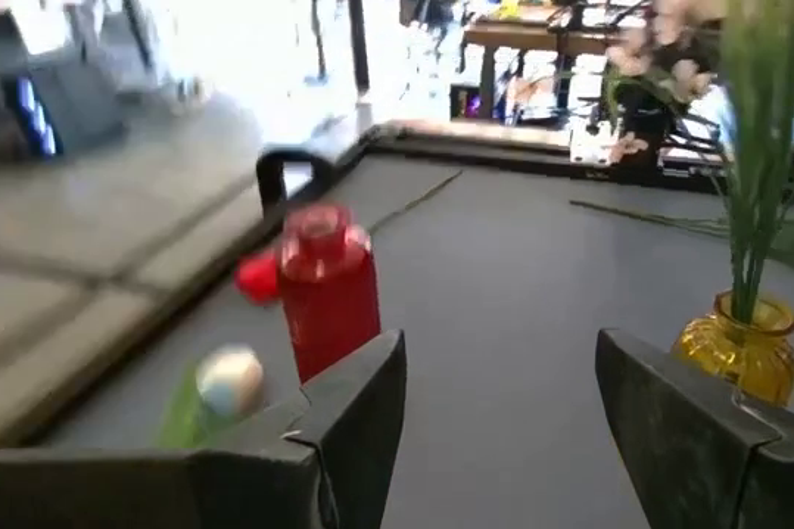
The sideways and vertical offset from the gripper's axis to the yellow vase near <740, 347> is 12.2 cm right and 5.5 cm down.
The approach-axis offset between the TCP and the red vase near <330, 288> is 12.7 cm.
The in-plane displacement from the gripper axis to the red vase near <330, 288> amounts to 7.4 cm left and 3.6 cm down.
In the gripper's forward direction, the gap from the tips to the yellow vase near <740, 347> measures 10.0 cm.
